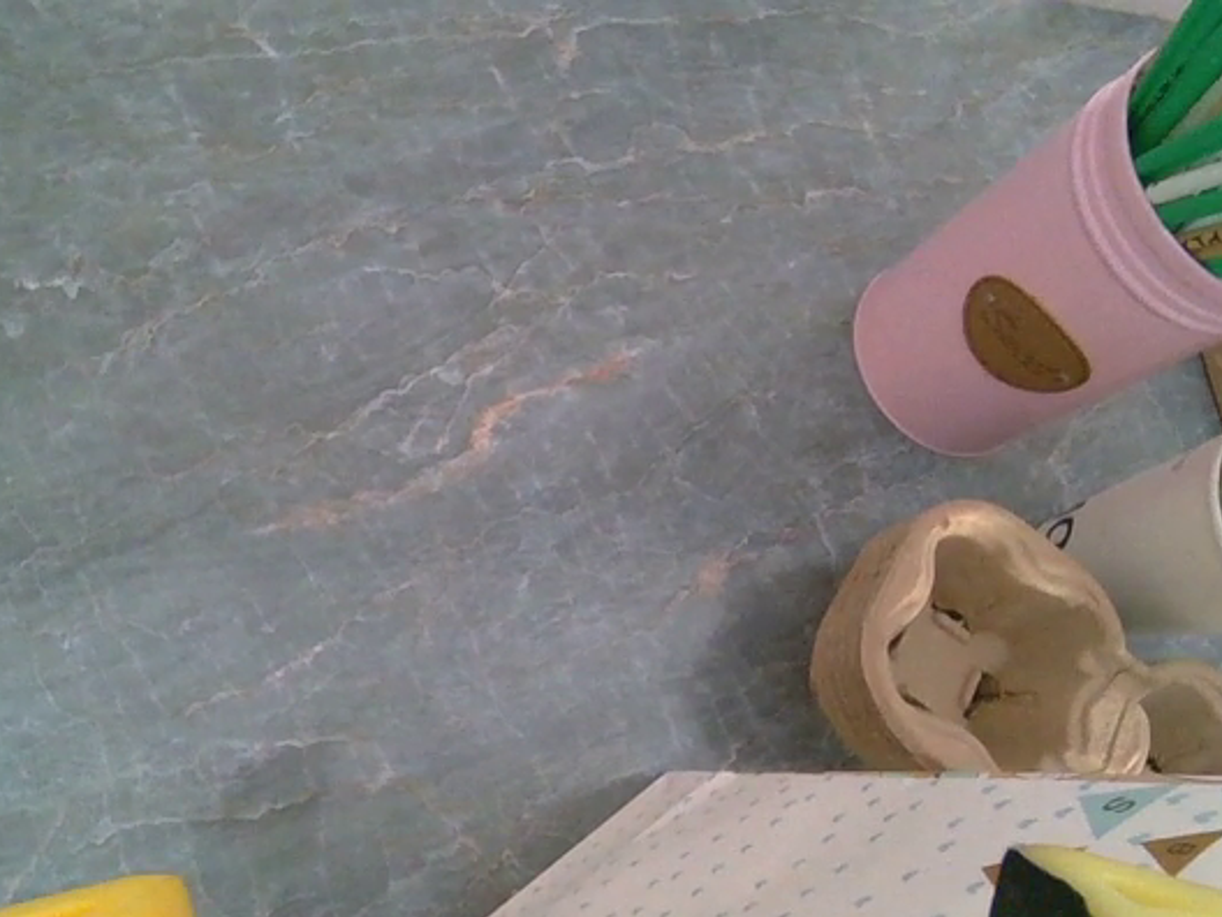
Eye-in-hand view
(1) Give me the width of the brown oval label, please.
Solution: It measures about 3.2 cm.
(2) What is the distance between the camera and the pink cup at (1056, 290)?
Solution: The pink cup at (1056, 290) sits about 33.4 cm away.
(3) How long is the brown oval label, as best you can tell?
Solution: Probably 5.6 cm.
